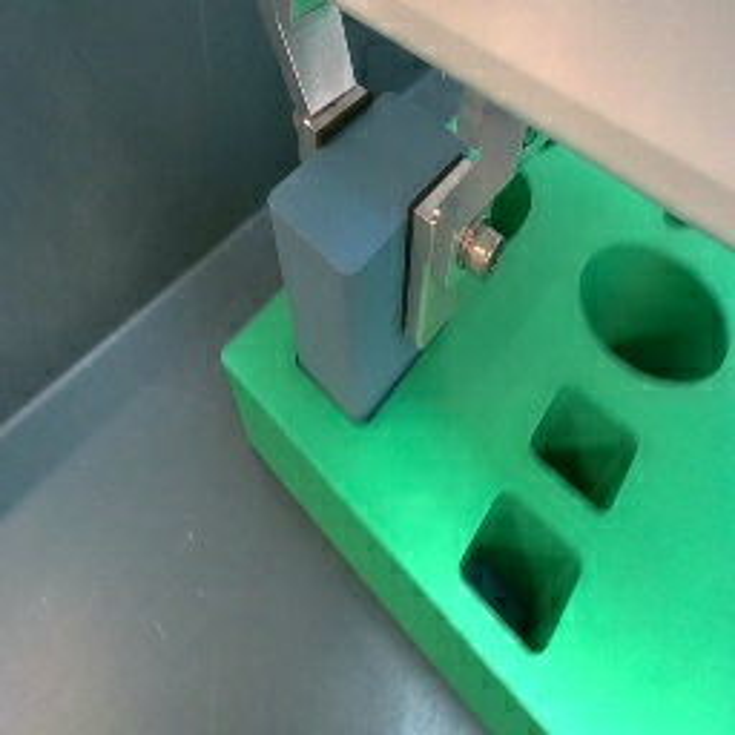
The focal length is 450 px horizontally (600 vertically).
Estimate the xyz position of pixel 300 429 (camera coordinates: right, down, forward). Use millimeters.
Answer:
(-20, 16, 150)

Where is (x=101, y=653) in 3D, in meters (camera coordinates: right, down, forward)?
(-0.096, 0.080, 0.165)

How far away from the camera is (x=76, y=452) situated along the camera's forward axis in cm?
20.1

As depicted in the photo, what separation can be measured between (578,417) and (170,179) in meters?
0.203

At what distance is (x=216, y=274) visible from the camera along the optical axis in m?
0.248

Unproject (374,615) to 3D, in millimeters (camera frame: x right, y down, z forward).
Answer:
(6, 71, 169)

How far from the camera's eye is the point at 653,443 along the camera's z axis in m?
0.144

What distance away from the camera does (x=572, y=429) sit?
0.164m

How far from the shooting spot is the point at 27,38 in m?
0.168

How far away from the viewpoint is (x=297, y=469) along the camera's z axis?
163 mm

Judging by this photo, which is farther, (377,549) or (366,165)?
(377,549)

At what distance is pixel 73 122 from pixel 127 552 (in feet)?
0.448

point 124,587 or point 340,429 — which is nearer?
point 340,429

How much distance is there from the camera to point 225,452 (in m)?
0.200

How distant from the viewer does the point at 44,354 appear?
0.210 m

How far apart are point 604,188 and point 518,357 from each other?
88 millimetres

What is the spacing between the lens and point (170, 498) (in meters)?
0.191

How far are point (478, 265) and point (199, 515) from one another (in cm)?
13.9

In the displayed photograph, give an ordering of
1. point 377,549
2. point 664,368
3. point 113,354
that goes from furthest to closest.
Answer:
point 113,354 → point 664,368 → point 377,549

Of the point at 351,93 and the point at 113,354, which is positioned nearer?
the point at 351,93

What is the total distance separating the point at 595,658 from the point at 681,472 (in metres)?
0.055

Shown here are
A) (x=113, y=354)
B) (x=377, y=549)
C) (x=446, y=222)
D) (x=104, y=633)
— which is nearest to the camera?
(x=446, y=222)

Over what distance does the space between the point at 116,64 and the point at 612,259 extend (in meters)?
0.219
